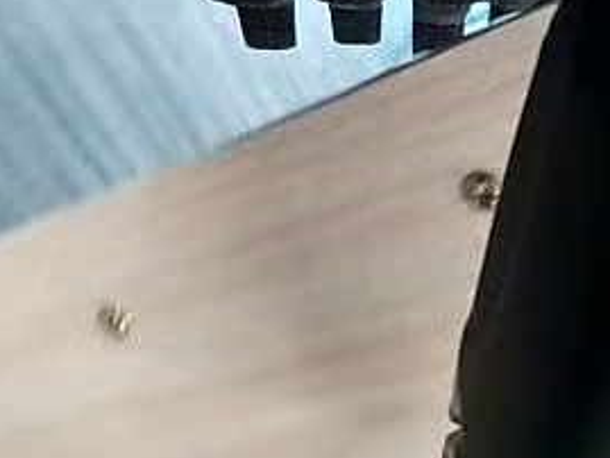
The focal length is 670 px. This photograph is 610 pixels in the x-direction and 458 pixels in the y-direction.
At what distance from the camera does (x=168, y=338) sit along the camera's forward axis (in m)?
0.19

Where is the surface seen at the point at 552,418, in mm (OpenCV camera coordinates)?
(20, 15, 54)

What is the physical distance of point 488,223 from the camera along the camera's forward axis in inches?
5.88

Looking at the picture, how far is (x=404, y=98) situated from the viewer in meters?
0.15

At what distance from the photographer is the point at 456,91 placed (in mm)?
141

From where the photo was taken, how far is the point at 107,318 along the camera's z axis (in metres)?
0.19

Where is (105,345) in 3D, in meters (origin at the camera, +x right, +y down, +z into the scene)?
(-0.053, 0.031, 0.193)

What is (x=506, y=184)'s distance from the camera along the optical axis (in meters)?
0.06

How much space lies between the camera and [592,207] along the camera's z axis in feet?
0.16

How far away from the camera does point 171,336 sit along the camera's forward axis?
0.18 meters

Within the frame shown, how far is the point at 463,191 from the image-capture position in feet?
0.49
